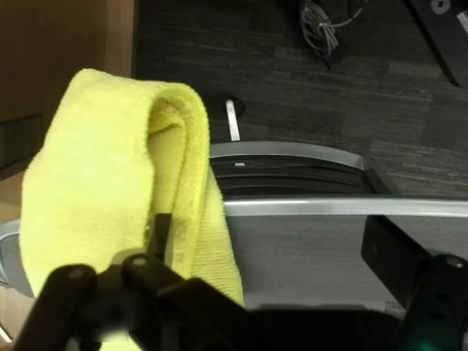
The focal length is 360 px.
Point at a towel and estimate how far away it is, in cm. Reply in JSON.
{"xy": [119, 169], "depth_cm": 16.2}
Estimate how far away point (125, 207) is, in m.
0.163
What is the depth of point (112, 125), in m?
0.162
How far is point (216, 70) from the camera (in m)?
1.193
